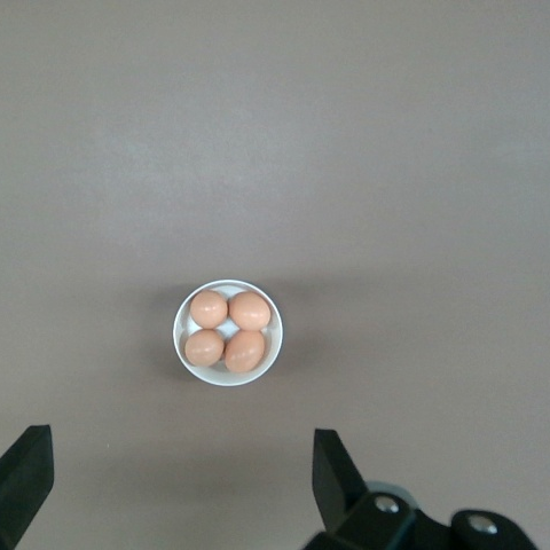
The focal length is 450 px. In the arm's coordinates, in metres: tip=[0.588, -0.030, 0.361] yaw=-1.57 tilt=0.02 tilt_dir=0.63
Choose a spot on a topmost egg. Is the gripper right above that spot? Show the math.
Topmost egg: pixel (209, 308)
Going straight down, the gripper lands at: (206, 302)
Offset right in the image: about 0.003 m
Offset up in the image: about -0.007 m
Image right, in the arm's axes = (cos(yaw), sin(yaw)) = (cos(-1.57), sin(-1.57)) = (0.001, -1.000)
Image up, in the arm's axes = (-sin(yaw), cos(yaw)) = (1.000, 0.001)
Move = offset right * image right + offset up * image up = 0.003 * (0.001, -1.000) + (-0.007) * (1.000, 0.001) = (-0.007, -0.003) m
New position = tip + move = (0.588, -0.030) + (-0.007, -0.003) = (0.581, -0.033) m
Distance to move = sqrt((-0.007)^2 + (-0.003)^2) = 0.008 m
Lined up (within 0.02 m)? 0.008 < 0.02, so yes
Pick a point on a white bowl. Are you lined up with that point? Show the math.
White bowl: pixel (217, 375)
Going straight down, the gripper lands at: (206, 302)
Offset right in the image: about 0.010 m
Offset up in the image: about -0.087 m
Image right, in the arm's axes = (cos(yaw), sin(yaw)) = (cos(-1.57), sin(-1.57)) = (0.001, -1.000)
Image up, in the arm's axes = (-sin(yaw), cos(yaw)) = (1.000, 0.001)
Move = offset right * image right + offset up * image up = 0.010 * (0.001, -1.000) + (-0.087) * (1.000, 0.001) = (-0.087, -0.010) m
New position = tip + move = (0.588, -0.030) + (-0.087, -0.010) = (0.501, -0.040) m
Distance to move = sqrt((-0.087)^2 + (-0.010)^2) = 0.088 m
Lined up (within 0.02 m)? 0.088 >= 0.02, so no
